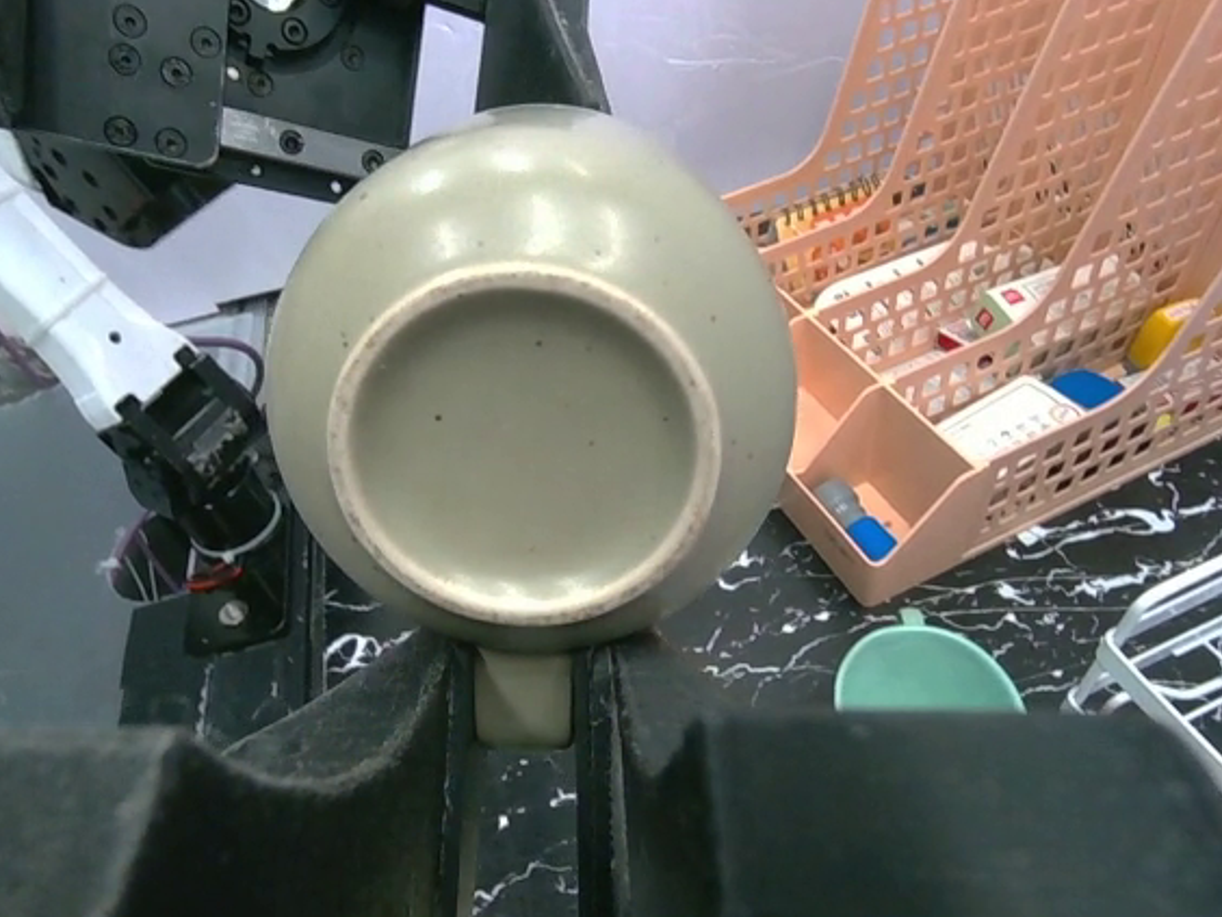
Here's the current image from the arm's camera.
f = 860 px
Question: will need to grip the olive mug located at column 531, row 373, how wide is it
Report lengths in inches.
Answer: The olive mug located at column 531, row 373: about 2.3 in.

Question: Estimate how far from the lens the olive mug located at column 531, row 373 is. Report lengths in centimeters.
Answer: 8.5 cm from the camera.

